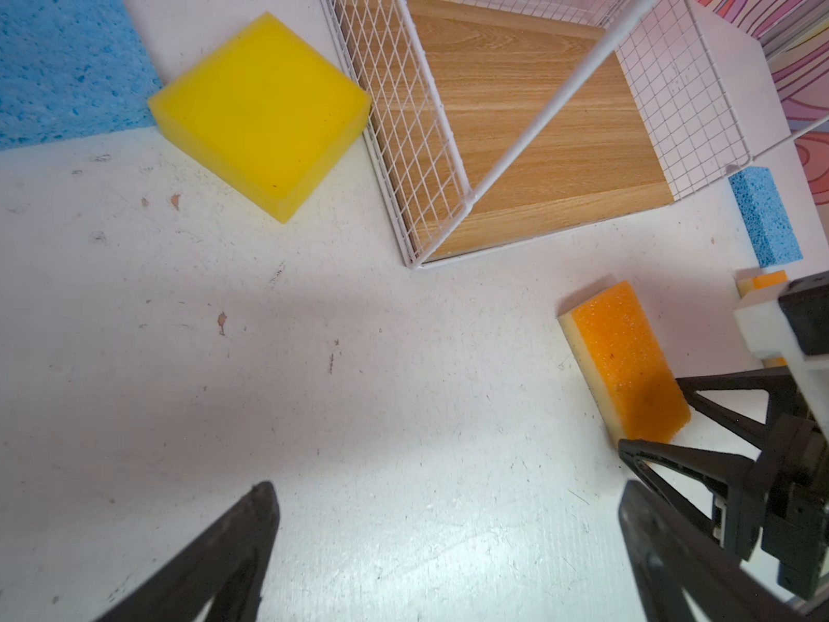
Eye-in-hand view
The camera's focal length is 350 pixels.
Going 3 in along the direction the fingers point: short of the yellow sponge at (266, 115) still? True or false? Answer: True.
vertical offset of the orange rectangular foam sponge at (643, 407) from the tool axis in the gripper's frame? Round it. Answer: 9 cm down.
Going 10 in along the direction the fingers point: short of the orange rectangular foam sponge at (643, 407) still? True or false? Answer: False.
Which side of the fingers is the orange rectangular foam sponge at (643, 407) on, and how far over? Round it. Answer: 15 cm right.
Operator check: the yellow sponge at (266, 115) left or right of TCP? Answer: Left.
